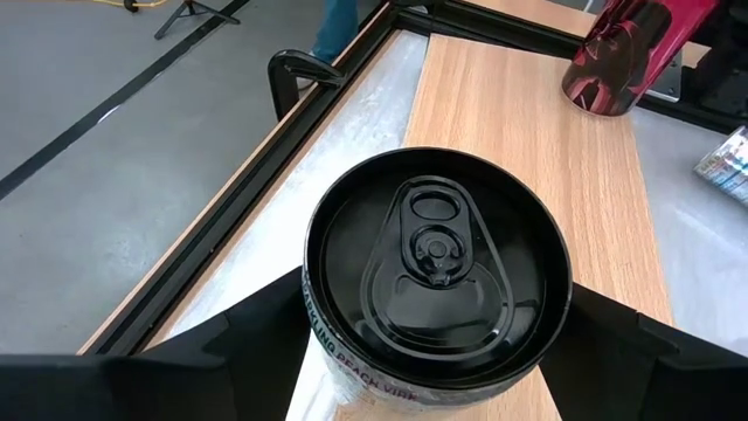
- Distance from the end of the fingers to the red can located at (643, 29), please.
[a] 283 millimetres
[b] 548 millimetres
[c] 75 millimetres
[d] 146 millimetres
- a
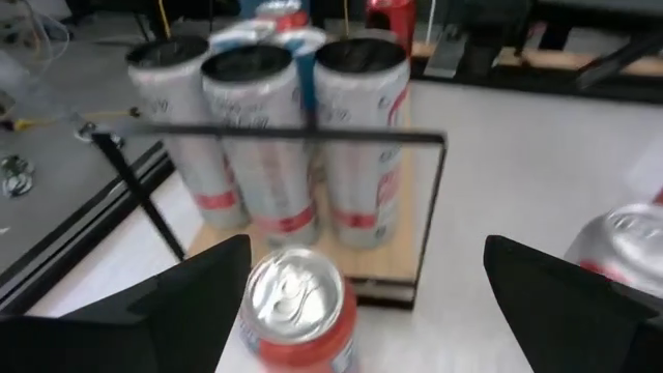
- Distance from the end of the fingers to the red can located at (383, 15), please.
[a] 1131 millimetres
[b] 237 millimetres
[c] 672 millimetres
[d] 399 millimetres
- d
